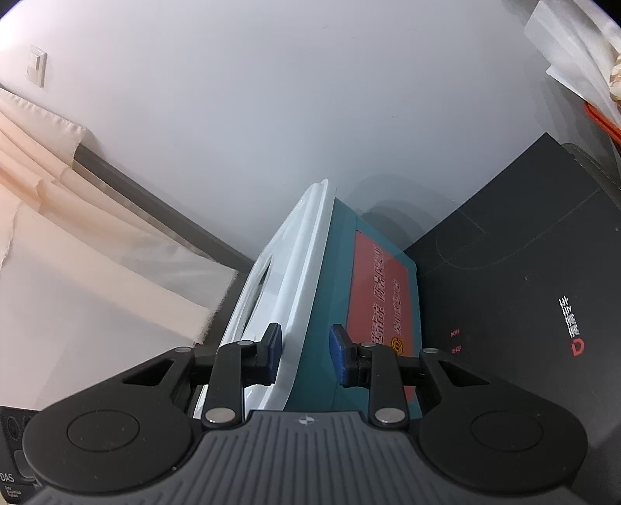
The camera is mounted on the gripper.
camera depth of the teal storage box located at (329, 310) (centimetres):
19.8
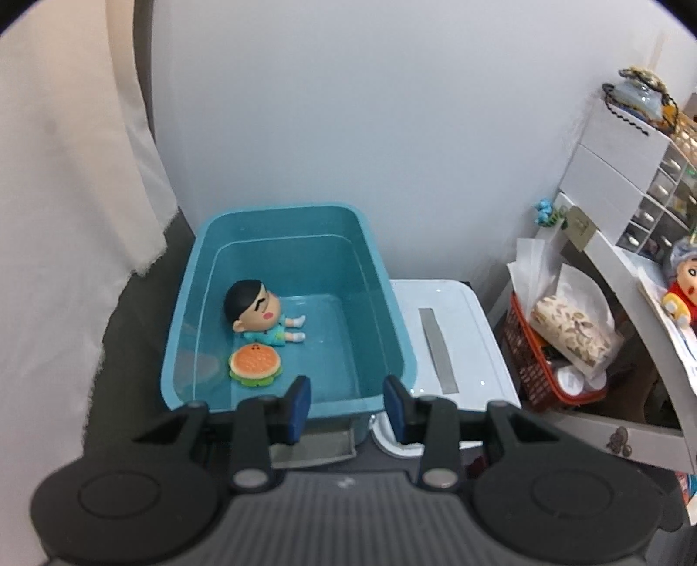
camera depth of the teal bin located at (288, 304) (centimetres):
46.1
